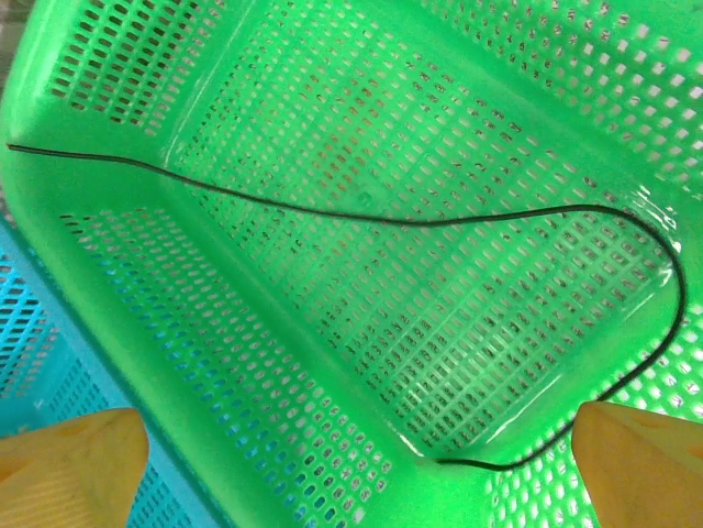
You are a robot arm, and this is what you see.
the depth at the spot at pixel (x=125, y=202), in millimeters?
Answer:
291 millimeters
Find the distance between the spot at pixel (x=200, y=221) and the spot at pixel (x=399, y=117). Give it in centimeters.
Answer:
16 centimeters
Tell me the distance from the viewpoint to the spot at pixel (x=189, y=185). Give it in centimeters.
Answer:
32 centimeters
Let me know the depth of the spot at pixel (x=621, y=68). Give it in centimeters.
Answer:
16 centimeters
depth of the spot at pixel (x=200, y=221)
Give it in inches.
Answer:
12 inches
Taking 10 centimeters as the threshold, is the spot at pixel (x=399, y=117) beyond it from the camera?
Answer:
yes
